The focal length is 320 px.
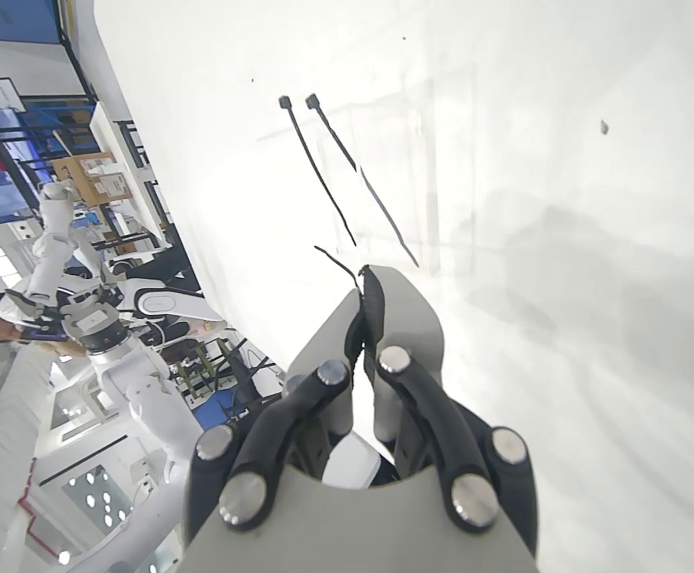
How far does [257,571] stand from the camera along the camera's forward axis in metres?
0.050

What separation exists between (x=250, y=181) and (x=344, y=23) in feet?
0.622

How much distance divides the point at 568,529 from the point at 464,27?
25.2 centimetres

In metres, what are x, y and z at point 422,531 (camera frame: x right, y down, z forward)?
(0.014, 0.044, 0.052)

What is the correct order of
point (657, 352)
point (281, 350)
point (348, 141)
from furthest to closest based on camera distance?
point (281, 350) > point (348, 141) > point (657, 352)

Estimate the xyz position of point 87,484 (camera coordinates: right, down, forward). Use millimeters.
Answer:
(-3617, 2791, 4437)

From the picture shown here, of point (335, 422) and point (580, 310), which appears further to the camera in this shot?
point (580, 310)

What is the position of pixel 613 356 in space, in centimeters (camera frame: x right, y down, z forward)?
(10.7, 2.8, 11.0)

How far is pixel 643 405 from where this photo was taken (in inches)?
4.24

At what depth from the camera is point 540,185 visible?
0.111 metres

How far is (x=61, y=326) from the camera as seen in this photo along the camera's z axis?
0.534 meters

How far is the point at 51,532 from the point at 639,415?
21.188 ft

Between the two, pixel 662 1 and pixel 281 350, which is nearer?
pixel 662 1

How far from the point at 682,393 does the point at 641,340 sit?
22 millimetres

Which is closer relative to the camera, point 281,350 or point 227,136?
point 227,136

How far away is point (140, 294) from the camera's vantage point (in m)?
1.818

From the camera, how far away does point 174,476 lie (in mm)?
711

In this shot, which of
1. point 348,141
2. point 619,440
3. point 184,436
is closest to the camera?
point 619,440

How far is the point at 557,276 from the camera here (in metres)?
0.117

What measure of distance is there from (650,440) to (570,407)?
0.028 metres

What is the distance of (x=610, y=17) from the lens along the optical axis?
82 mm

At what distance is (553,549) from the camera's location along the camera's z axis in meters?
0.170

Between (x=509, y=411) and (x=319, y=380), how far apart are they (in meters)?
0.133
